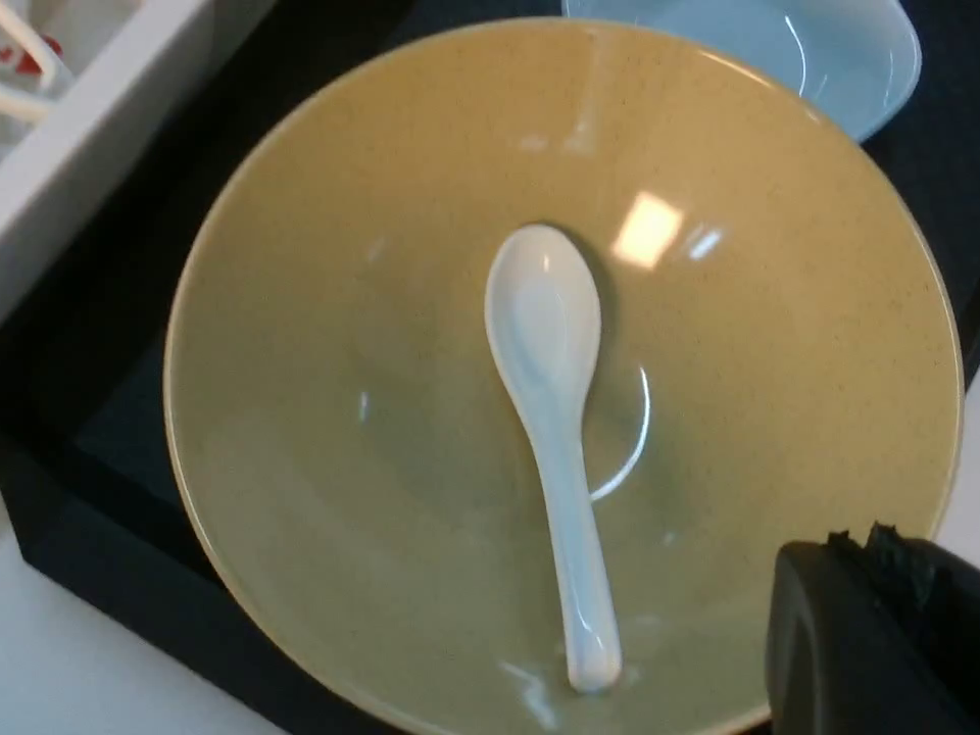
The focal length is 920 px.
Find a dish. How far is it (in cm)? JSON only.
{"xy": [771, 427], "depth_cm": 29.3}
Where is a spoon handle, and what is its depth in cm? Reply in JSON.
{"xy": [593, 651], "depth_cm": 25.4}
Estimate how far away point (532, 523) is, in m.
0.309
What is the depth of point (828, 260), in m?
0.282
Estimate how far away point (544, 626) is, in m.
0.277
